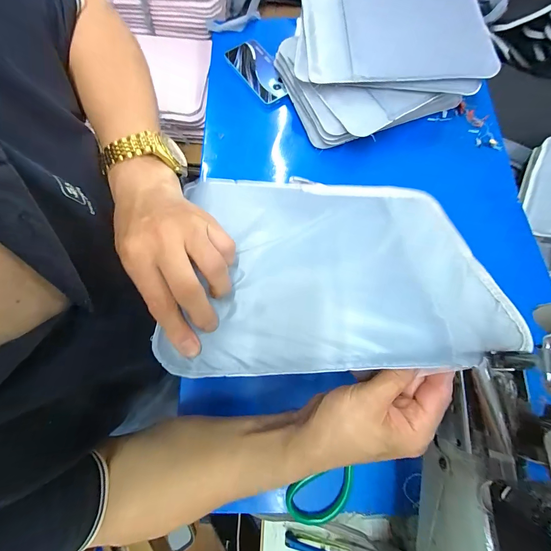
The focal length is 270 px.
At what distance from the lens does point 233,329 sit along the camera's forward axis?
22.4cm

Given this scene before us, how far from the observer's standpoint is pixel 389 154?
1.682ft

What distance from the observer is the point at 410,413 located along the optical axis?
0.697 feet

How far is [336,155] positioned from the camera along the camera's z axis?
0.498m

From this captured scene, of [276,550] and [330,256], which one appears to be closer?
[330,256]

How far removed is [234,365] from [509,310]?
0.243 metres

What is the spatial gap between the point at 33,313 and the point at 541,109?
96.6 cm

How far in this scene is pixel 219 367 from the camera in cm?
21.3

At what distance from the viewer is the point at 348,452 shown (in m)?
0.204

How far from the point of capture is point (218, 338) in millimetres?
221

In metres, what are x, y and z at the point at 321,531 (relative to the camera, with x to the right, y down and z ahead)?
(0.056, 0.314, 0.332)

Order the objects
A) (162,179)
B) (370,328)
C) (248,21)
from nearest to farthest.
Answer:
(370,328), (162,179), (248,21)

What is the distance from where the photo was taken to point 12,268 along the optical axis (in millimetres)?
185

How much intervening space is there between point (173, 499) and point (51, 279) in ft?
0.688

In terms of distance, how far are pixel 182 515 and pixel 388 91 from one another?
632 mm

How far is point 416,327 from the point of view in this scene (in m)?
0.214

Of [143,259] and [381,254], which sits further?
[381,254]

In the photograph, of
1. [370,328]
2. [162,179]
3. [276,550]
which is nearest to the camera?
[370,328]

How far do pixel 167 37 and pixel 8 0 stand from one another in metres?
0.593

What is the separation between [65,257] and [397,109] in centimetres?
52.2

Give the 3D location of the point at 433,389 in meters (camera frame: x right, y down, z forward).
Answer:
(0.126, 0.091, 0.215)

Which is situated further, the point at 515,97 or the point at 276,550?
the point at 515,97

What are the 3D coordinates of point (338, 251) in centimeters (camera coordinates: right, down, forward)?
(6.2, -2.4, 26.7)
